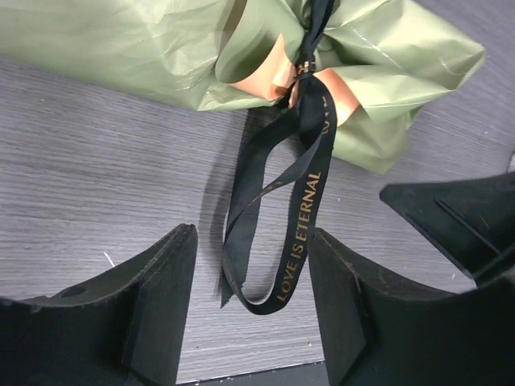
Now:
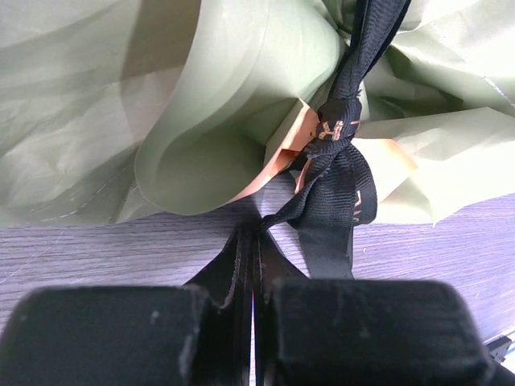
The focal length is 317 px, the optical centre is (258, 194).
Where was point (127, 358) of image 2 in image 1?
on the gripper
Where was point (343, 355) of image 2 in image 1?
on the gripper
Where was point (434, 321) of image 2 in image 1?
on the gripper
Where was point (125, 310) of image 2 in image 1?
on the gripper
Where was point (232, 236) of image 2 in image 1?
on the gripper
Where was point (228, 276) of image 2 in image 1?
on the gripper
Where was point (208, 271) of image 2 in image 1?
on the gripper
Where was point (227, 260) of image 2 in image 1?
on the gripper
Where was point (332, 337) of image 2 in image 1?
on the gripper
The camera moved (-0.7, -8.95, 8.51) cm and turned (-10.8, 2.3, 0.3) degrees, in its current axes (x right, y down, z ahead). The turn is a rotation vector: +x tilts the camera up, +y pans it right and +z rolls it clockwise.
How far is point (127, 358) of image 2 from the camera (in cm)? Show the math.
In image 1: it moves with the camera, so can't triangulate
Estimated depth ~ 2.9 cm
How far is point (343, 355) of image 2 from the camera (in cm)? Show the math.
In image 1: it moves with the camera, so can't triangulate
Estimated depth ~ 3.0 cm
